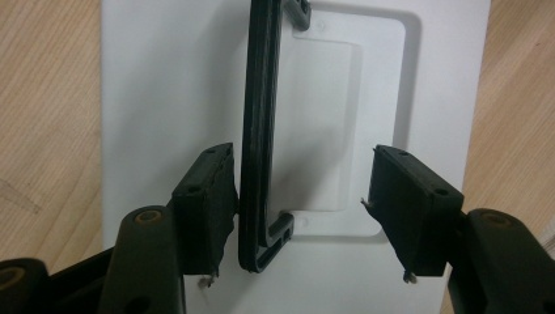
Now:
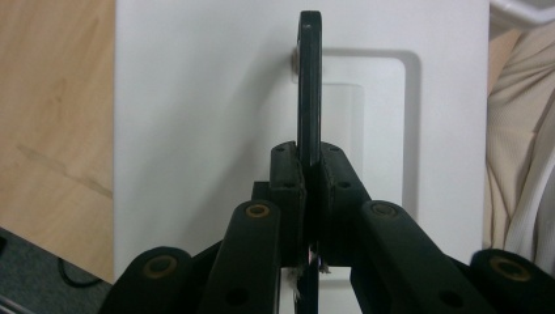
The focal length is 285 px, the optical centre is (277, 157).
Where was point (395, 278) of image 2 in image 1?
on the gripper
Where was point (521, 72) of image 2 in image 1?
out of view
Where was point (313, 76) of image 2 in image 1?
moved
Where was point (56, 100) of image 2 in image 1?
out of view
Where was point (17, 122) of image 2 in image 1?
out of view
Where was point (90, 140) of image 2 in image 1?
out of view
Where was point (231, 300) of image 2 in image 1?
on the gripper
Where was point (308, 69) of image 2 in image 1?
moved
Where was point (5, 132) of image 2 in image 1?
out of view
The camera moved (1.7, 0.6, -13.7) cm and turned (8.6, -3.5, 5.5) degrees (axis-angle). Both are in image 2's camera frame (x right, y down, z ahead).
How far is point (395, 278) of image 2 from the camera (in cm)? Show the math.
Same point in image 1: it moves with the camera, so can't triangulate
Depth by eye ~ 5.4 cm
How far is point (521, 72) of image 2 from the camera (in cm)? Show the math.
Same point in image 1: out of view, so can't triangulate
Depth by eye ~ 34.5 cm
